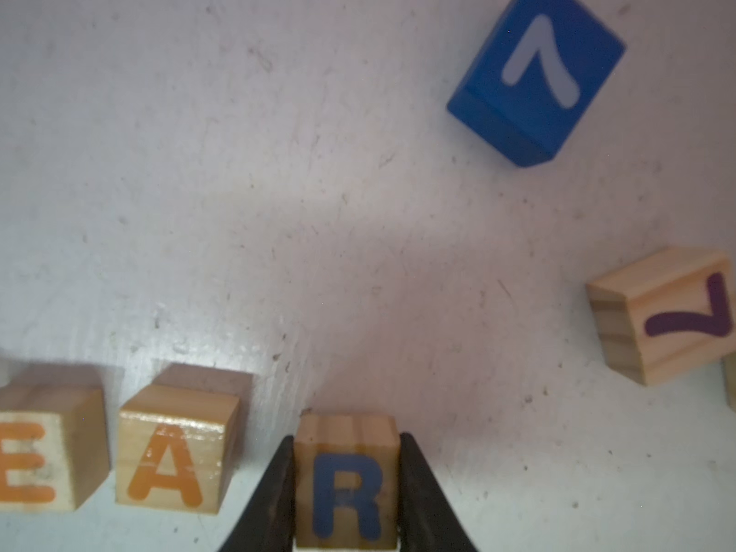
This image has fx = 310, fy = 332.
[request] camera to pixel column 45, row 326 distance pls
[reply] I'd estimate 0.090 meters.
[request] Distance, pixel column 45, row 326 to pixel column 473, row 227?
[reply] Estimated: 0.136 meters.
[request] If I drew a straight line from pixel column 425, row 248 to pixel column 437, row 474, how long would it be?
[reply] ~0.076 meters
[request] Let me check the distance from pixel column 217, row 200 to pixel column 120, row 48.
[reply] My estimate is 0.045 meters.
